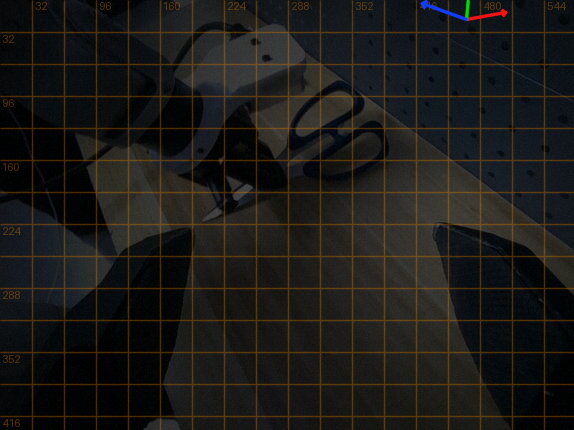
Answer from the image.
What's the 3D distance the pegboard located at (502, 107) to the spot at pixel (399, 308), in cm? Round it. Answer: about 15 cm
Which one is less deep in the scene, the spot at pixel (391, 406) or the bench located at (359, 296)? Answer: the spot at pixel (391, 406)
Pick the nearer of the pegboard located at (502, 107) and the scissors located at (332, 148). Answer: the pegboard
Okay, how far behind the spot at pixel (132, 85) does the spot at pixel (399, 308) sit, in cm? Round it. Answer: about 6 cm
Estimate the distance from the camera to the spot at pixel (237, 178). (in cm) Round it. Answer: about 28 cm
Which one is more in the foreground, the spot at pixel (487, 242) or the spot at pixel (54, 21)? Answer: the spot at pixel (487, 242)
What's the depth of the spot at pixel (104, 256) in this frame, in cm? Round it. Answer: about 119 cm
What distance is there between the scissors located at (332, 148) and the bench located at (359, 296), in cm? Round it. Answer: about 13 cm
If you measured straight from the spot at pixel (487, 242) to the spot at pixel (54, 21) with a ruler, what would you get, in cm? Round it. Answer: about 19 cm
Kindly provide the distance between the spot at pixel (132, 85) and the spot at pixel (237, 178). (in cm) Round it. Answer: about 11 cm
